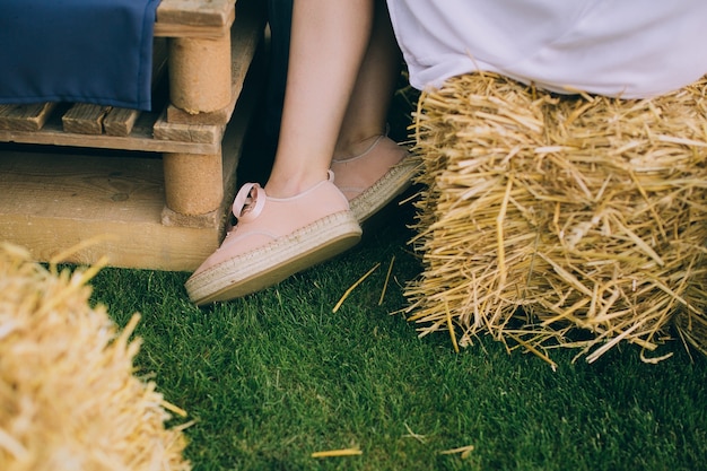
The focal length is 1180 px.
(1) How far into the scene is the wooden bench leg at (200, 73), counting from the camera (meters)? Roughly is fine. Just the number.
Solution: 1.4
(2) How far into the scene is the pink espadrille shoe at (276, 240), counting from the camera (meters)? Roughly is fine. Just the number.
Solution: 1.5
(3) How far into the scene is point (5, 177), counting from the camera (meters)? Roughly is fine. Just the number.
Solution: 1.6
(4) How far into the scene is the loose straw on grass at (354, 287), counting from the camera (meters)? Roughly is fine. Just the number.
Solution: 1.6
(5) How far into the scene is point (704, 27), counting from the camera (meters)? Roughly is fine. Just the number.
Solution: 1.3
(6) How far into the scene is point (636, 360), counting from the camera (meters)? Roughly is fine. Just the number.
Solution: 1.5
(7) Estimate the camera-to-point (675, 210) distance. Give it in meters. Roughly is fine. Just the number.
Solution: 1.4
